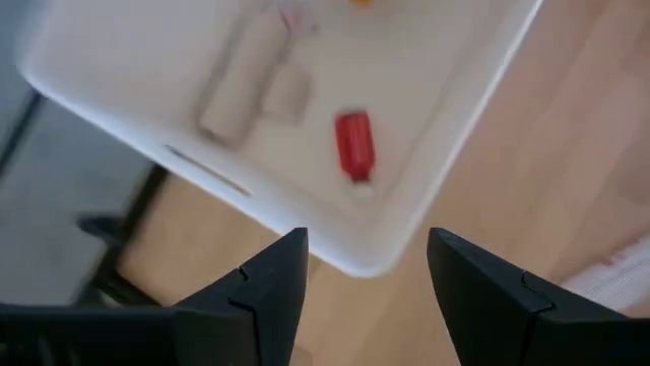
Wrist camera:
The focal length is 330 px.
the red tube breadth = 41 mm
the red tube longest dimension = 85 mm
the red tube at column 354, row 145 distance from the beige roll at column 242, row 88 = 149 mm
